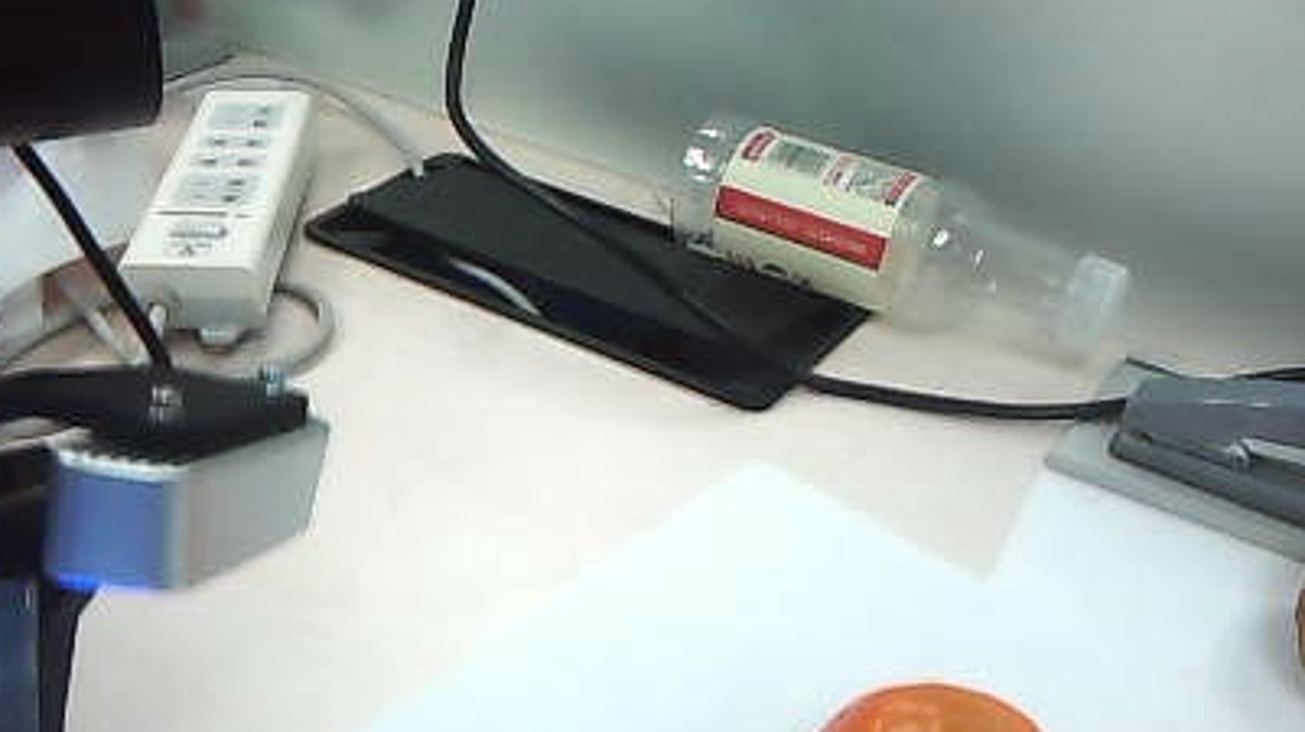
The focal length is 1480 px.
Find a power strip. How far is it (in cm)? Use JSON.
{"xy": [226, 161], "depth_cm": 69.5}
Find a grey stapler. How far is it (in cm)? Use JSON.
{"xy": [1283, 437], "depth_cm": 55.0}
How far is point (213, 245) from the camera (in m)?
0.628
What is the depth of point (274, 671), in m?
0.492
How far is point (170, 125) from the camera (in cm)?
80.9
